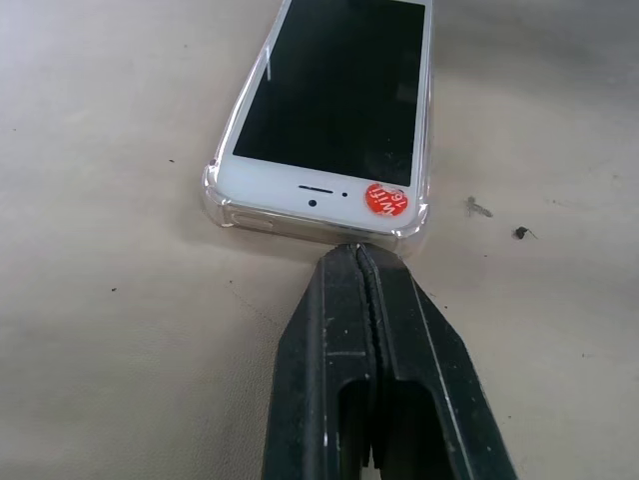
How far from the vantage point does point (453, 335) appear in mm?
64

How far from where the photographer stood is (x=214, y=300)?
99mm

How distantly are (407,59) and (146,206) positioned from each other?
0.318 ft

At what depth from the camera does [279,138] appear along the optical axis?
0.113 m

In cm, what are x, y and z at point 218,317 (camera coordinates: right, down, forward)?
(-2.5, 1.9, 9.7)

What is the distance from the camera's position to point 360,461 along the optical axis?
6.2 centimetres

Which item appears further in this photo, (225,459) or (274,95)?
(274,95)

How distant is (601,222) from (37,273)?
157mm

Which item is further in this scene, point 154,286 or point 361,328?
point 154,286

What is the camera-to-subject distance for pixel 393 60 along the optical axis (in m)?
0.133

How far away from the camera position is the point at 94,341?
9.2cm

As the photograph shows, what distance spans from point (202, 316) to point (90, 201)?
0.160 feet

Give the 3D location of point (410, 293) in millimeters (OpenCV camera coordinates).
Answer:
(16, 9, 69)

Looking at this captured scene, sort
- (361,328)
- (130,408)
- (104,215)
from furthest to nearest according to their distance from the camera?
1. (104,215)
2. (130,408)
3. (361,328)

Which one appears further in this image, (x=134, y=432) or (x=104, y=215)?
(x=104, y=215)

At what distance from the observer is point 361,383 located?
0.056 meters

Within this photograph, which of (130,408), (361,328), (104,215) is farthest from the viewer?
(104,215)

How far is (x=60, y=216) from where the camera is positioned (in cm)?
10.7

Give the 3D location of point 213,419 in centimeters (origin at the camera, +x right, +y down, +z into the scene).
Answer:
(-2.3, 3.8, 8.4)

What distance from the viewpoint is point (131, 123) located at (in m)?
0.125

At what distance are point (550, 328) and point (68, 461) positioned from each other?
114mm

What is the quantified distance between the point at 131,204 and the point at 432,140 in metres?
0.094

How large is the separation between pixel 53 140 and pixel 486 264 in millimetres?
134
